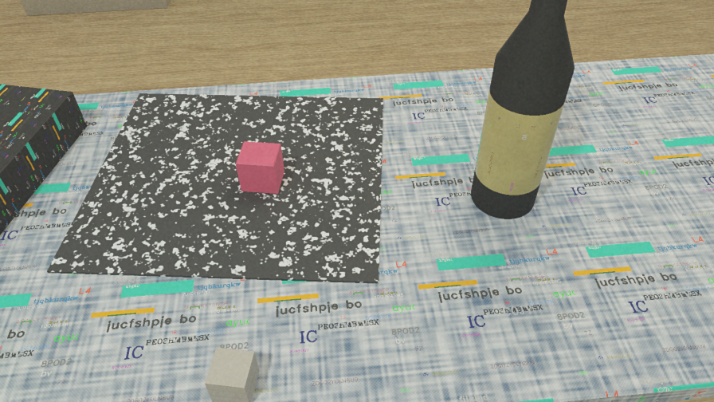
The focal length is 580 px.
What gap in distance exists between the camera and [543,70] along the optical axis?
21.29 inches

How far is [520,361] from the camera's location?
55.2 centimetres

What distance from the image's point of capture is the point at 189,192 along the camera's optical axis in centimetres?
71.1

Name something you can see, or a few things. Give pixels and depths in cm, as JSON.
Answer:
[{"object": "block", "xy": [260, 167], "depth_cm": 67.8}]

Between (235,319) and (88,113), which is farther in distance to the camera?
(88,113)

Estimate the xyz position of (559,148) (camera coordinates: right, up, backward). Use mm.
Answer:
(265, 68, -765)

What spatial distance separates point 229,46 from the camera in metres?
2.427

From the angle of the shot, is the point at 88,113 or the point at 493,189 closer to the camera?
the point at 493,189

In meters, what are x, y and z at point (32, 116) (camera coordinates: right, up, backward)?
(-0.404, 0.105, -0.727)

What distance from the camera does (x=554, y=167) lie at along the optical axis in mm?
740

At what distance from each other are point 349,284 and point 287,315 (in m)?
0.073

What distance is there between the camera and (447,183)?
722mm

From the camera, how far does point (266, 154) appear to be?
0.687m

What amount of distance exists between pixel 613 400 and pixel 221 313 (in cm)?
38.3

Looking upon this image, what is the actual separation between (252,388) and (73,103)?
47.6 cm

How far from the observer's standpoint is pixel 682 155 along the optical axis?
2.474 feet

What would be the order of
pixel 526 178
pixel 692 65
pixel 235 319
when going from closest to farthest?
pixel 235 319, pixel 526 178, pixel 692 65

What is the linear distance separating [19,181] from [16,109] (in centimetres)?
11.0
